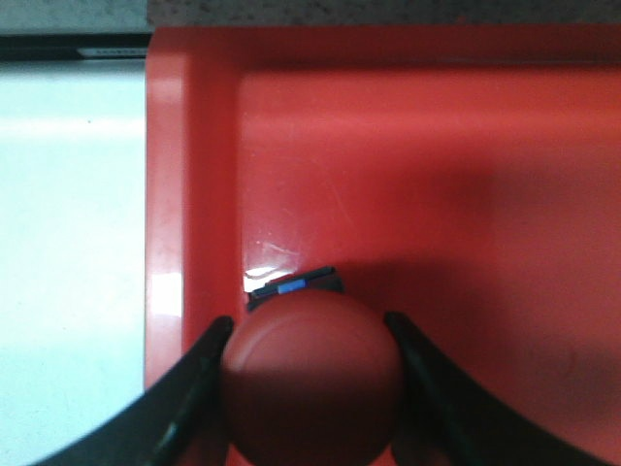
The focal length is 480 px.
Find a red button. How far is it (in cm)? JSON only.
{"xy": [310, 379], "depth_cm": 9.1}
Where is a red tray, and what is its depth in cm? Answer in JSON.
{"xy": [437, 175], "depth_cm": 17.5}
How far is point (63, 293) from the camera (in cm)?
17.6
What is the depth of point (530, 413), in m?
0.171
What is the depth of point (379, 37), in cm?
15.8
